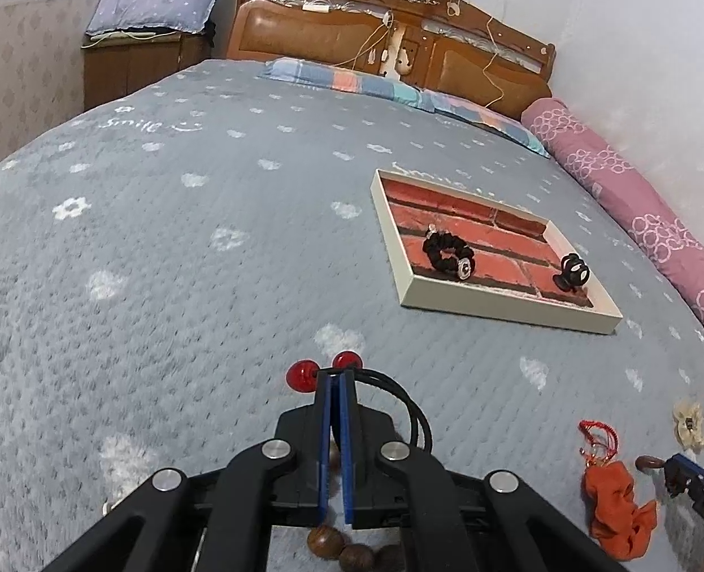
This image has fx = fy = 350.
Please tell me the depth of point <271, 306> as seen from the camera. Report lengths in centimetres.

27.8 centimeters

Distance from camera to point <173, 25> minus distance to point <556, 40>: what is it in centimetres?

-34.5 centimeters

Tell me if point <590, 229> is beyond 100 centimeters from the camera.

no

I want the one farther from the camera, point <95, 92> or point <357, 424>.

point <95, 92>

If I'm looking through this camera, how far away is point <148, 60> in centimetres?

117.9 centimeters

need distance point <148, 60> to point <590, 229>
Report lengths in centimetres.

185.1 centimeters

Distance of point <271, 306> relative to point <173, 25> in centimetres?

165.6 centimeters

